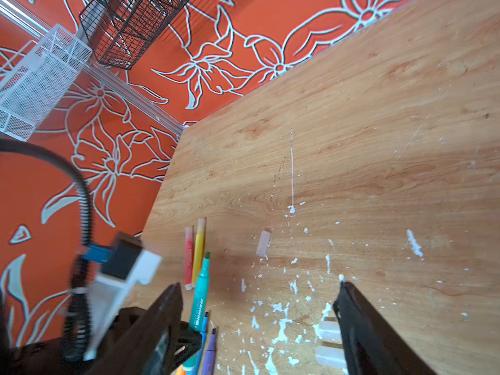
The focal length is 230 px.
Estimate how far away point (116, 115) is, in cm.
78.8
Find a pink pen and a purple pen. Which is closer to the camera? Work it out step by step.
Pink pen: at (189, 228), depth ≈ 54.7 cm
Purple pen: at (209, 357), depth ≈ 34.3 cm
Comparison: 34.3 < 54.7
Answer: purple pen
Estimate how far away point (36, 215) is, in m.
0.592
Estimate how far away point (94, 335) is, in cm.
20.4
